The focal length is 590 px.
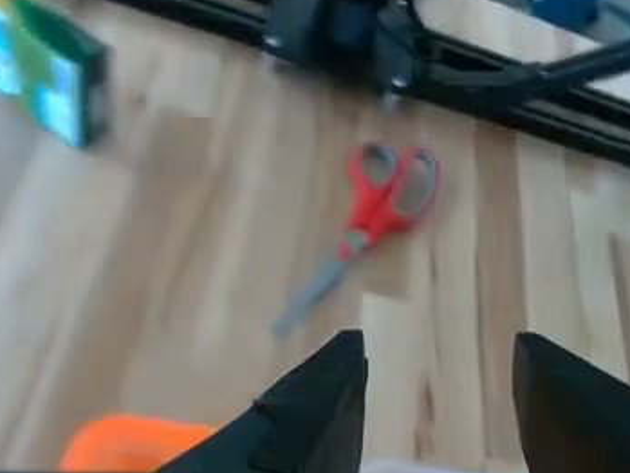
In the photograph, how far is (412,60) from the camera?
493 mm

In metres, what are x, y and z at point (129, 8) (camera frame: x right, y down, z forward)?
(-0.146, -0.182, 0.498)

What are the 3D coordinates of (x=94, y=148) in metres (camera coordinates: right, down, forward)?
(-0.146, -0.058, 0.421)

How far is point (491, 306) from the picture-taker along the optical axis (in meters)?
0.428

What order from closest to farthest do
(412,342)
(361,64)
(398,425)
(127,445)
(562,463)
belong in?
(562,463) → (127,445) → (398,425) → (412,342) → (361,64)

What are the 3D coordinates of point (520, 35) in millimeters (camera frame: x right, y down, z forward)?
(213, -208, 587)

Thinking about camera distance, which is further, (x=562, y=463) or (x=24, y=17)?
(x=24, y=17)

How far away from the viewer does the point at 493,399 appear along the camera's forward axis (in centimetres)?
38.7

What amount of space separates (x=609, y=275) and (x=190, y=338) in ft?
1.128

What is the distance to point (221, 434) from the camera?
6.8cm

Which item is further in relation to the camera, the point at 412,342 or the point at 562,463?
the point at 412,342

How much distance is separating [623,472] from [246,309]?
33.2cm

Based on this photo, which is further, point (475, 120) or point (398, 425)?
point (475, 120)

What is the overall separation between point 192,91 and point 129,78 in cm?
4.5

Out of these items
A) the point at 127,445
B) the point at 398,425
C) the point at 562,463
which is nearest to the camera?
the point at 562,463

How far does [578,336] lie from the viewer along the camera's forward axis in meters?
0.430

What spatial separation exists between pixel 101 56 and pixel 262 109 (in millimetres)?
132

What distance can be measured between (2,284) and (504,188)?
0.375 m

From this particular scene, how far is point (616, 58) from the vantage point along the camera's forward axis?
46.2cm

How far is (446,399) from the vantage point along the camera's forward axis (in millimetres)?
380

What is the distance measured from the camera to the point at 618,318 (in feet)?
1.476

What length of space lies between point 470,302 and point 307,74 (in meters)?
0.238

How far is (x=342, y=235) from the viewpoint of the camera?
431 millimetres
